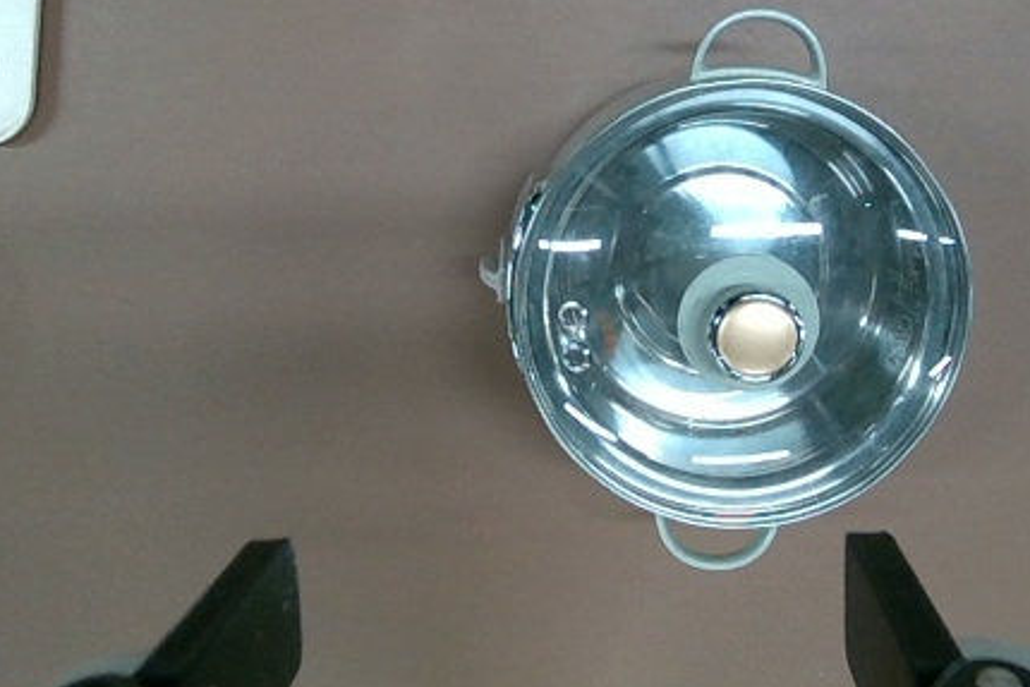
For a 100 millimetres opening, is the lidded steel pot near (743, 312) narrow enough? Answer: No.
